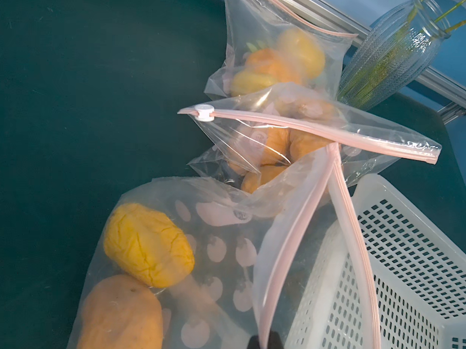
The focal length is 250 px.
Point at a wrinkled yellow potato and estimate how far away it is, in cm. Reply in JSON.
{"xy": [147, 245], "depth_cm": 19.9}
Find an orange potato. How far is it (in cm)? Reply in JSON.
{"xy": [121, 337], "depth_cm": 17.7}
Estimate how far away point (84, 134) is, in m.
0.263
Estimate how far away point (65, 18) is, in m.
0.294
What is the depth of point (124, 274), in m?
0.209
